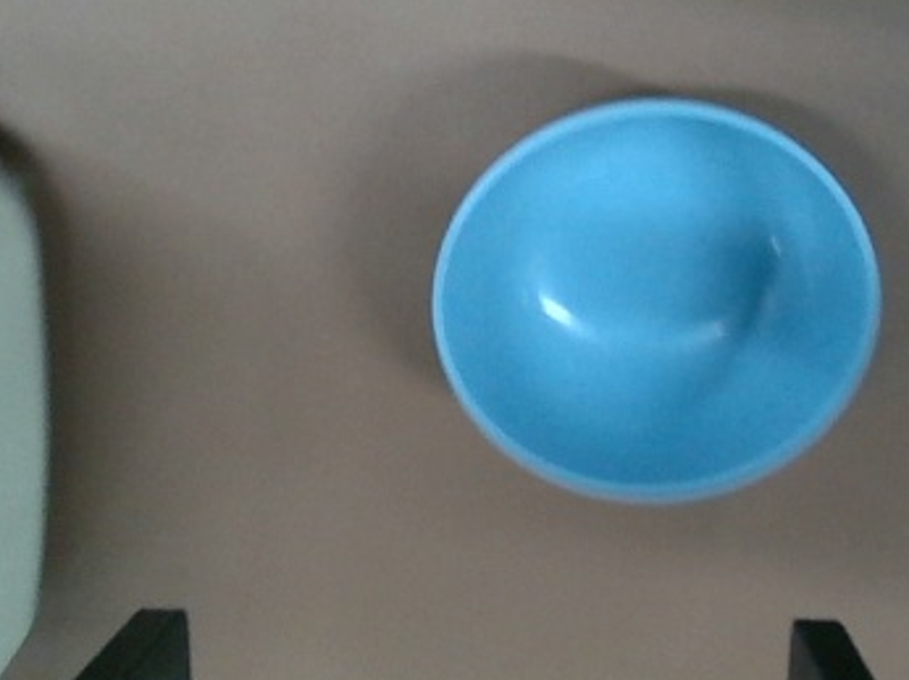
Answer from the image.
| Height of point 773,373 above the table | 3 cm |
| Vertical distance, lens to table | 33 cm |
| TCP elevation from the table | 21 cm |
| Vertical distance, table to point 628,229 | 0 cm |
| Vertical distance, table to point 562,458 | 5 cm |
